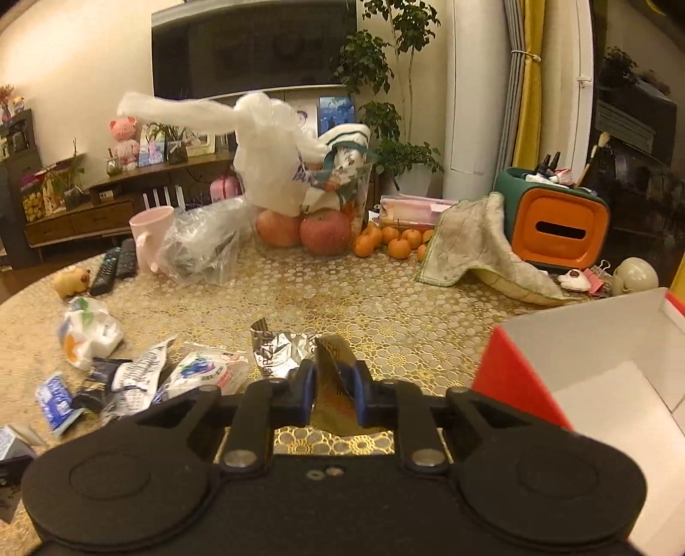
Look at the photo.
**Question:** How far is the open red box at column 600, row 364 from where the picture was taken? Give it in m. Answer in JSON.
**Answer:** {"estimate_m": 0.247}

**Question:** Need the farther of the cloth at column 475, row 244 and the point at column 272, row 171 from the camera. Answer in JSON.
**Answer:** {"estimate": "cloth at column 475, row 244"}

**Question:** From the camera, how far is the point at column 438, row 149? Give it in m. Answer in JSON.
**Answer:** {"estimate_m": 1.561}

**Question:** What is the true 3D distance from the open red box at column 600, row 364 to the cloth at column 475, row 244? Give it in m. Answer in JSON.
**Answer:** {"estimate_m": 0.272}

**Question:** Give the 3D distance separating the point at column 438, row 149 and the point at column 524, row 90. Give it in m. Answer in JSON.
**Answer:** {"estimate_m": 0.619}

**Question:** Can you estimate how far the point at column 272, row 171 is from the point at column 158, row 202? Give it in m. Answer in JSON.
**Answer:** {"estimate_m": 1.632}

